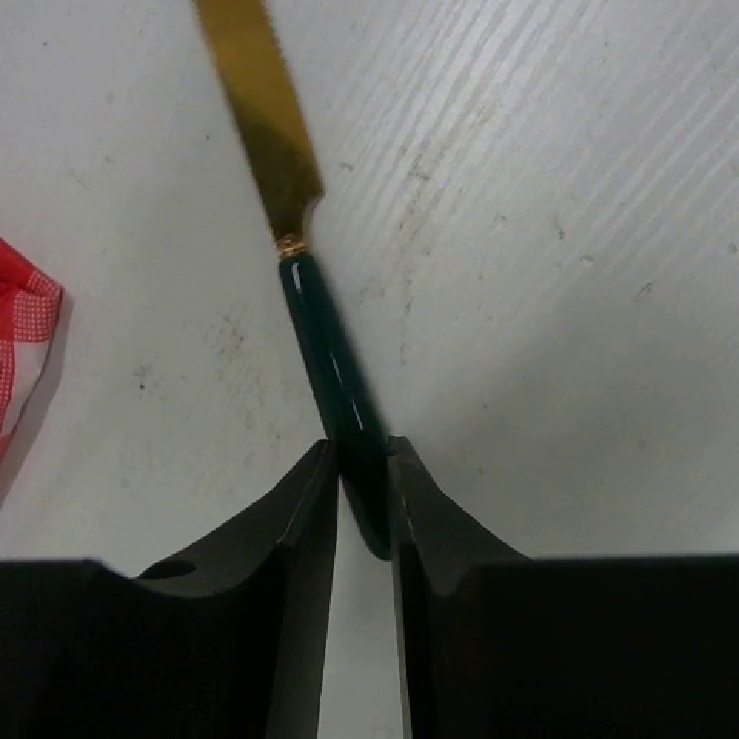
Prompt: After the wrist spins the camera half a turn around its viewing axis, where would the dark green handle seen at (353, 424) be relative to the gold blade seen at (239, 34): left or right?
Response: Left.

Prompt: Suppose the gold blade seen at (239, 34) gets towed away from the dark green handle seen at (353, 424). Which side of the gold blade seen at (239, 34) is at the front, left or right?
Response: Left.

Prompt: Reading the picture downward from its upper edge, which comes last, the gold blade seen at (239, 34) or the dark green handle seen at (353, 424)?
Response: The dark green handle.

